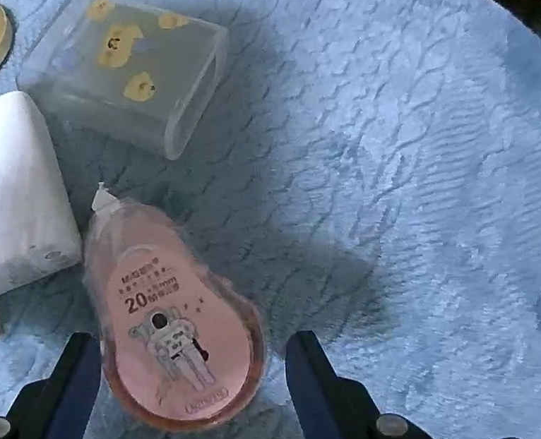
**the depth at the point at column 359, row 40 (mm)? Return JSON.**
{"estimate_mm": 168}

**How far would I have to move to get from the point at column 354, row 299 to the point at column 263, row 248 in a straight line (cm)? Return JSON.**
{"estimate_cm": 3.4}

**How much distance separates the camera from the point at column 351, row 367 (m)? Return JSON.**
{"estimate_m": 0.132}

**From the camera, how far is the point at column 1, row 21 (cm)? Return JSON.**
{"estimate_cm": 13.7}

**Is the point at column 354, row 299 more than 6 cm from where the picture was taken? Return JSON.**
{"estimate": true}

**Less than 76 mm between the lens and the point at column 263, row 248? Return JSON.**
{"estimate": false}

